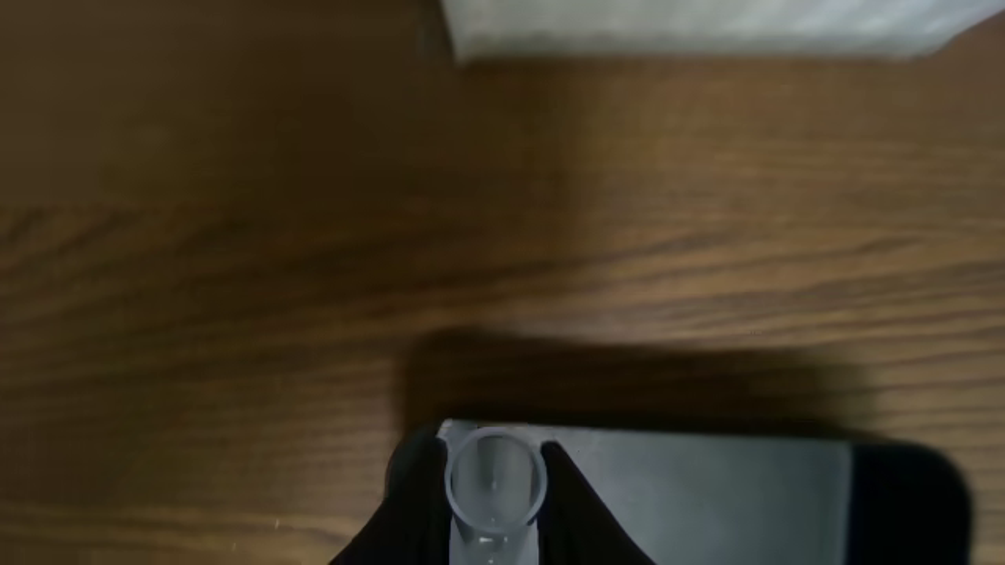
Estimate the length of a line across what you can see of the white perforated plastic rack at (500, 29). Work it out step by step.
True size ≈ 17.8 cm
Edges: (451, 30), (963, 30)
Size in the image = 963 − 451 = 512 px
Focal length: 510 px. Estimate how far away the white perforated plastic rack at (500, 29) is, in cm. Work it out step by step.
Distance = focal length × true size ÷ size in the image = 510 × 17.8 ÷ 512 = 17.7 cm
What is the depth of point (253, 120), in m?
0.20
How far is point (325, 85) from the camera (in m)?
0.20
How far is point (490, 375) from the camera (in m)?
0.20
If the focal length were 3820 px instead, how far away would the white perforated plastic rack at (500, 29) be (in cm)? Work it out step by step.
Distance = focal length × true size ÷ size in the image = 3820 × 17.8 ÷ 512 = 132.8 cm
